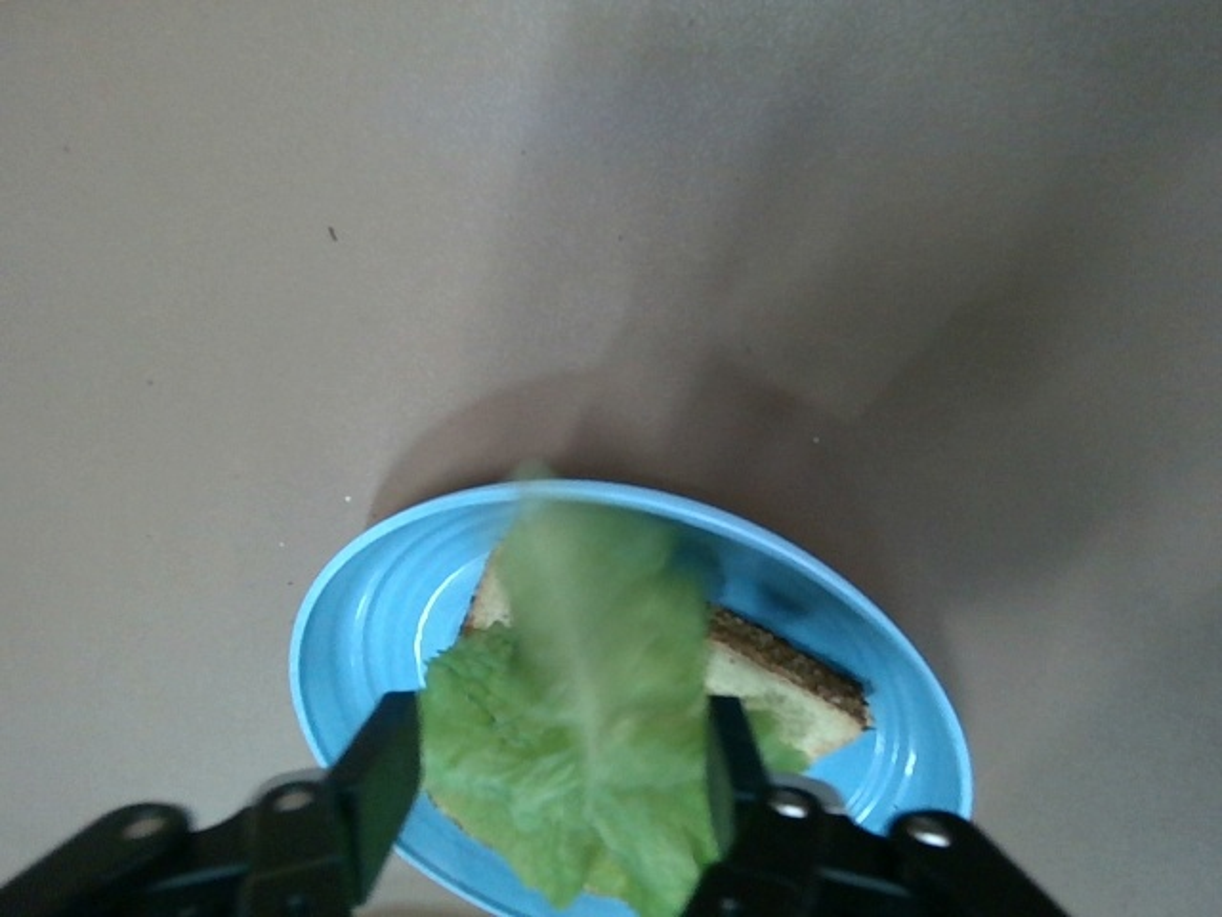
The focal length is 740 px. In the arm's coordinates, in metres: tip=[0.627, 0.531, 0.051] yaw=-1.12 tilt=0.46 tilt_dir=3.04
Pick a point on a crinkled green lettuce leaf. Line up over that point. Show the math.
Crinkled green lettuce leaf: at (592, 726)
Spot straight below the gripper: (597, 650)
Offset right in the picture ≈ -0.001 m
Offset up in the picture ≈ -0.025 m
Picture right, in the arm's axes = (cos(yaw), sin(yaw)) = (cos(-1.12), sin(-1.12)) = (0.436, -0.900)
Picture up, in the arm's axes = (-sin(yaw), cos(yaw)) = (0.900, 0.436)
Move = offset right · picture right + offset up · picture up = -0.001 · (0.436, -0.900) + (-0.025) · (0.900, 0.436) = (-0.023, -0.010) m
Goal = tip + move = (0.627, 0.531) + (-0.023, -0.010) = (0.604, 0.521) m
Distance to move = √((-0.023)² + (-0.010)²) = 0.025 m
Lined up to begin with (within 0.02 m)? 0.025 ≥ 0.02, so no
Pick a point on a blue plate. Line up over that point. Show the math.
Blue plate: at (363, 633)
Spot straight below the gripper: (597, 650)
Offset right in the picture ≈ -0.077 m
Offset up in the picture ≈ -0.021 m, ignoring height (the point only appears above the landing spot because of the viewpoint)
Picture right, in the arm's axes = (cos(yaw), sin(yaw)) = (cos(-1.12), sin(-1.12)) = (0.436, -0.900)
Picture up, in the arm's axes = (-sin(yaw), cos(yaw)) = (0.900, 0.436)
Move = offset right · picture right + offset up · picture up = -0.077 · (0.436, -0.900) + (-0.021) · (0.900, 0.436) = (-0.052, 0.060) m
Goal = tip + move = (0.627, 0.531) + (-0.052, 0.060) = (0.575, 0.591) m
Distance to move = √((-0.052)² + 0.060²) = 0.079 m
Lined up to begin with (within 0.02 m)? 0.079 ≥ 0.02, so no
